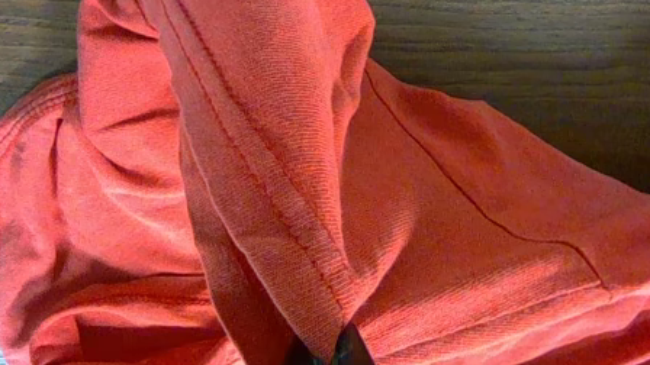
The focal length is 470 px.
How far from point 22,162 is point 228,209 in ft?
0.466

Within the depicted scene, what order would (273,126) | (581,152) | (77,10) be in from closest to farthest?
(273,126) → (77,10) → (581,152)

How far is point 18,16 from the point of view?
0.597 ft

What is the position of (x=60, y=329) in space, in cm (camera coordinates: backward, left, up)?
(-20.7, 11.6, -6.5)

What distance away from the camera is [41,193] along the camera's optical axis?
7.85 inches

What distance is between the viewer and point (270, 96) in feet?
0.336

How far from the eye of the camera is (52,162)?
0.648 feet

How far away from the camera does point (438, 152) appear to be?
202 millimetres

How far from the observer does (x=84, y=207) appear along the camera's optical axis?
201 millimetres

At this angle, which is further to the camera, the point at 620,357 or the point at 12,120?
the point at 620,357

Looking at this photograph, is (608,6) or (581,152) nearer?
(608,6)

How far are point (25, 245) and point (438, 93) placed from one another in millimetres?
192

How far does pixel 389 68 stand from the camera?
0.672 ft

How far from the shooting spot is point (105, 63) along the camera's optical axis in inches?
6.61

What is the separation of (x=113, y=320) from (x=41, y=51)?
0.119m

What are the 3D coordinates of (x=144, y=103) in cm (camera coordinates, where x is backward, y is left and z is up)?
(-17.7, 6.7, 3.0)

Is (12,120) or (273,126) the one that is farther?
(12,120)

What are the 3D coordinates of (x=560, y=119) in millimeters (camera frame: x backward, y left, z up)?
(-223, -113, 30)

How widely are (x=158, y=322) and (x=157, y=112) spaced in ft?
0.325

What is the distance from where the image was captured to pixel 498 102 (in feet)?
0.708

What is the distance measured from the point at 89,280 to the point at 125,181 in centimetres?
5.9

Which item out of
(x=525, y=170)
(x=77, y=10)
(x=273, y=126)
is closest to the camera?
(x=273, y=126)
